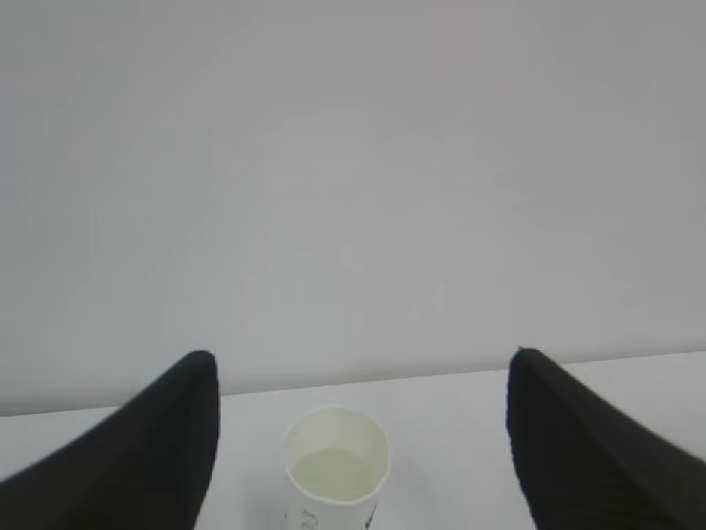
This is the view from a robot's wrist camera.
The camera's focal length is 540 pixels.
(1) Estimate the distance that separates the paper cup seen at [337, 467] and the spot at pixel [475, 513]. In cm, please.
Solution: 14.8
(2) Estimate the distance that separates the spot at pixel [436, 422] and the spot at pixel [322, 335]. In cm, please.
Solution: 14.9
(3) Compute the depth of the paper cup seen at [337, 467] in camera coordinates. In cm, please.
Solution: 40.0
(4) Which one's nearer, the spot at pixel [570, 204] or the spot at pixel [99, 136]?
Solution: spot at pixel [99, 136]
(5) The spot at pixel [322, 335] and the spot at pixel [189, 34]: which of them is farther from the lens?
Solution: spot at pixel [322, 335]
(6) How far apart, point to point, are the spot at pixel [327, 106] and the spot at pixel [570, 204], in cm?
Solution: 28.9
